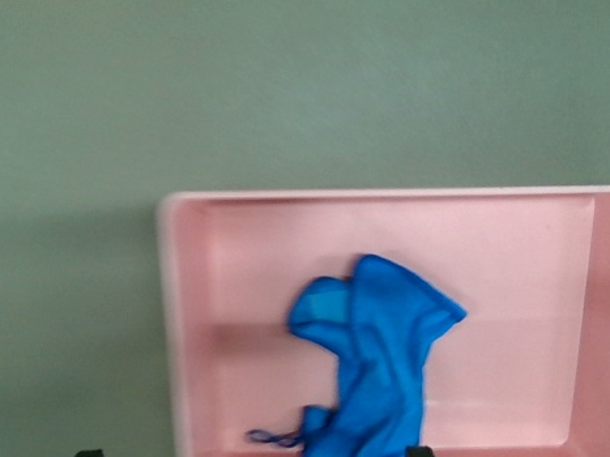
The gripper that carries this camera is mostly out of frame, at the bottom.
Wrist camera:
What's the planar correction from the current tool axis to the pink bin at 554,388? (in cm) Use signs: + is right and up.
[23.5, -6.7]
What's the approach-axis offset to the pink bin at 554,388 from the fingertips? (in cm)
24.8
